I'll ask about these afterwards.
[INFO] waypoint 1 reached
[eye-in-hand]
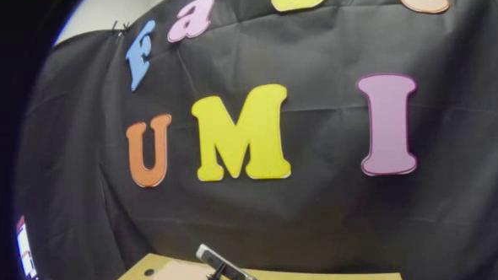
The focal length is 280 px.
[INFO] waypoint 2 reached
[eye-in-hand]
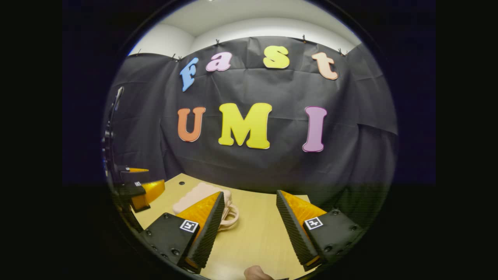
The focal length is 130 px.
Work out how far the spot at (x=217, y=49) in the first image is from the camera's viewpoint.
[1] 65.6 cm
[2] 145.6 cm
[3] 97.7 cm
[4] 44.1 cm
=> 3
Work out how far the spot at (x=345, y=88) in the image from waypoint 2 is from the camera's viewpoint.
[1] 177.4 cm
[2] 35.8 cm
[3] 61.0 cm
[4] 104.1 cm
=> 3
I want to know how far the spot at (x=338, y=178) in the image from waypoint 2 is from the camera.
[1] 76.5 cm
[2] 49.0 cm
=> 1
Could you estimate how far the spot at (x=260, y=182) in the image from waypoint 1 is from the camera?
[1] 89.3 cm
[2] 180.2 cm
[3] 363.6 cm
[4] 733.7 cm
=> 1
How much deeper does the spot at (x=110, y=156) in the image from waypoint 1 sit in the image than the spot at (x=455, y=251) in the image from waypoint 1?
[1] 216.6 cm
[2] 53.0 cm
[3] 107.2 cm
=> 2
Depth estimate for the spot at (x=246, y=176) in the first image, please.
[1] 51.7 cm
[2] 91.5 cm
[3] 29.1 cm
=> 2
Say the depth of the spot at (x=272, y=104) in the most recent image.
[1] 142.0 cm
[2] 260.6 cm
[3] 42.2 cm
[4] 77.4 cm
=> 4
